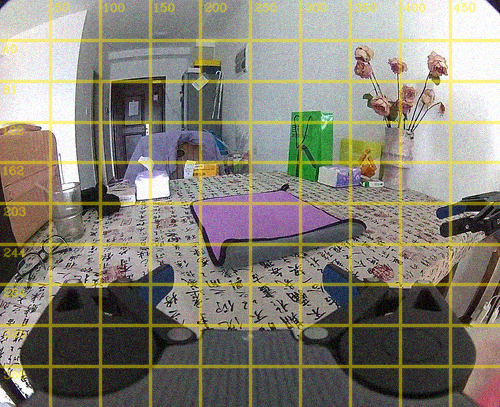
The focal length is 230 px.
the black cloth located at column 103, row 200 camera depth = 49.1cm
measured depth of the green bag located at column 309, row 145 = 84.8cm
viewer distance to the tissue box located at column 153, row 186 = 61.3cm
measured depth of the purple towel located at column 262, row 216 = 50.6cm
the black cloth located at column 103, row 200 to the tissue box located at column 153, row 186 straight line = 15.5cm
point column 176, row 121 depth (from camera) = 450.1cm
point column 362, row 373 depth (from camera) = 3.9cm
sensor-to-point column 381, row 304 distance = 7.9cm
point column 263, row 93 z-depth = 192.4cm
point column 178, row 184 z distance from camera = 80.5cm
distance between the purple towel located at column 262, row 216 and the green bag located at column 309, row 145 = 47.1cm
